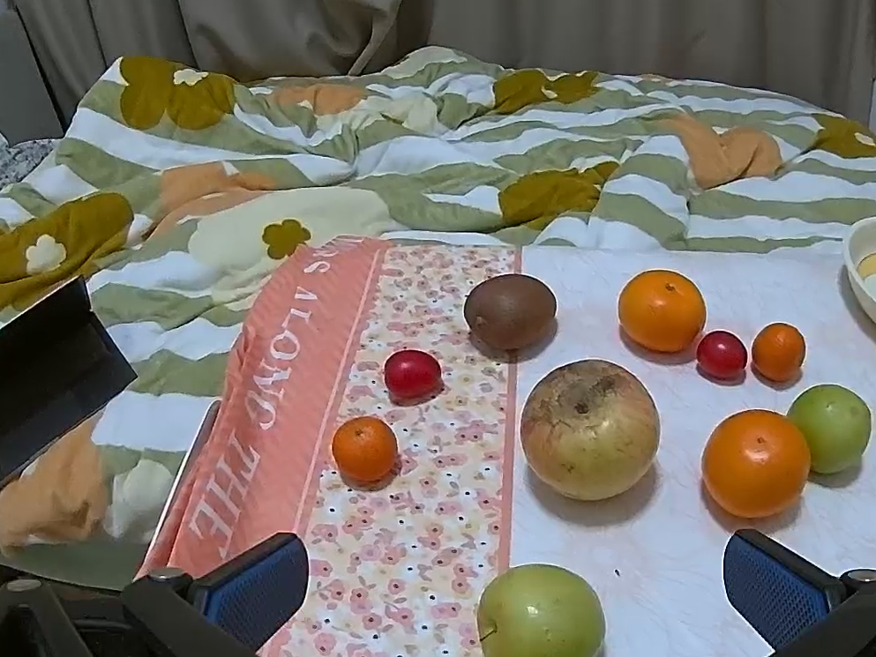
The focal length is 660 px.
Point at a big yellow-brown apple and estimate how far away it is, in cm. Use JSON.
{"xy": [589, 429], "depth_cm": 31.4}
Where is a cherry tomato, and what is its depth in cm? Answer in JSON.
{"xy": [413, 375], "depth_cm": 39.6}
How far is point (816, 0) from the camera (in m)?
1.301
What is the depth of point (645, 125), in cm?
110.6
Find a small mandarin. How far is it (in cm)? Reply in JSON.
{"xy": [365, 451], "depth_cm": 34.6}
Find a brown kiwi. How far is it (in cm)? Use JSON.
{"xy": [511, 312], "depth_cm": 41.7}
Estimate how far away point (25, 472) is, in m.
0.612
